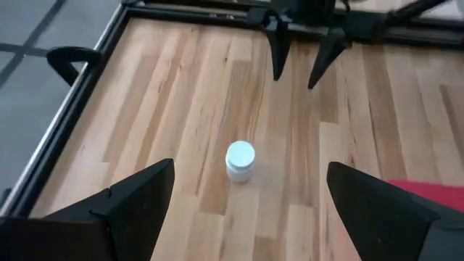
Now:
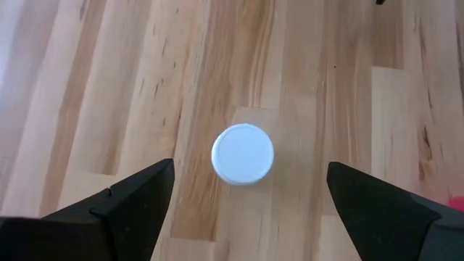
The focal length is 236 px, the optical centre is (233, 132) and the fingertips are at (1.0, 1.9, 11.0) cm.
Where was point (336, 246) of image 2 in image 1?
[298, 224]
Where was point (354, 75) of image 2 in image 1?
[309, 126]
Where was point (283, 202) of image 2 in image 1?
[265, 196]
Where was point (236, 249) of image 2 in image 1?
[237, 222]
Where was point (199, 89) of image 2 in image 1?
[220, 129]
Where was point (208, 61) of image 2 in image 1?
[226, 114]
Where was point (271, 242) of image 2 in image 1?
[258, 219]
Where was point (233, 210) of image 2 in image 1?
[236, 198]
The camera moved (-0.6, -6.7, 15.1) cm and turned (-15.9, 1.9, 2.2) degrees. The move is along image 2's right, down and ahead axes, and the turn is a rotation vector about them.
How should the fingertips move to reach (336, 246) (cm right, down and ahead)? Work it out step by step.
Same point in image 1: (298, 224)
Lens distortion: small
Without the rotation = (298, 224) rotated by (15.9, -1.9, -2.2) degrees = (288, 152)
Disparity in y = 152 - 246 = -94 px
Pixels from centre = 152 - 132 = 20 px
Depth = (focal length * move down - pixels from centre * move ahead) / disparity = (236 * (-6.7) - 20 * 15.1) / (-94) = (-1581.2 - 302) / (-94) = -1883.2 / (-94) = 20.0 cm
Right of the camera = (x - centre x) * depth / focal length = (336 - 233) * 20.0 / 236 = 8.7 cm
Down from the camera = (y - centre y) * depth / focal length = (246 - 132) * 20.0 / 236 = 9.7 cm
Offset = (right, down, depth) - fingertips = (8.7, 9.7, 20.0) - (1.0, 1.9, 11.0) = (7.7, 7.8, 9.0) cm
If I closed now, would that point be between the fingertips? no
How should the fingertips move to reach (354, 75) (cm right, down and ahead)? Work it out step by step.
Same point in image 1: (309, 126)
Lens distortion: small
Without the rotation = (309, 126) rotated by (15.9, -1.9, -2.2) degrees = (302, 56)
Disparity in x = 302 - 354 = -52 px
Pixels from centre = 302 - 233 = 69 px
Depth = (focal length * move right - pixels from centre * move ahead) / disparity = (236 * (-0.6) - 69 * 15.1) / (-52) = (-141.6 - 1041.9) / (-52) = -1183.5 / (-52) = 22.8 cm
Right of the camera = (x - centre x) * depth / focal length = (354 - 233) * 22.8 / 236 = 11.7 cm
Down from the camera = (y - centre y) * depth / focal length = (75 - 132) * 22.8 / 236 = -5.5 cm
Offset = (right, down, depth) - fingertips = (11.7, -5.5, 22.8) - (1.0, 1.9, 11.0) = (10.7, -7.4, 11.8) cm
If I closed now, would that point be between the fingertips? no
